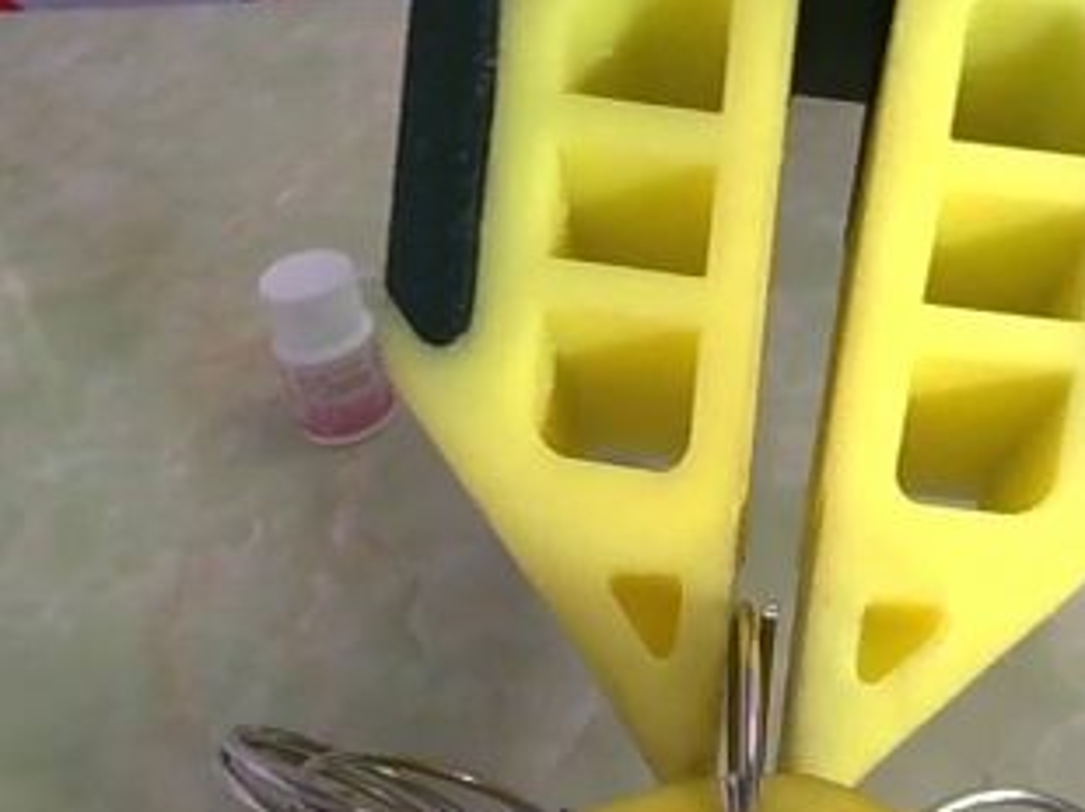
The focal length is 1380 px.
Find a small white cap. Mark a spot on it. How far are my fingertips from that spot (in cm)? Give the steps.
Where the fingertips would meet: at (740, 761), depth ~ 9.5 cm
Small white cap: at (316, 306), depth ~ 37.3 cm
Forward = object depth - fingertip depth = 37.3 - 9.5 = 27.8 cm
Right of the fingertips ~ -11.2 cm
Down from the fingertips ~ -3.7 cm
Total distance = sqrt(forward**2 + right**2 + down**2) = sqrt(27.8**2 + (-11.2)**2 + (-3.7)**2) = 30.2 cm
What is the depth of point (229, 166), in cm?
55.8
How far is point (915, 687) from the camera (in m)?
0.089
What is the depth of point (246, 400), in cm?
42.1
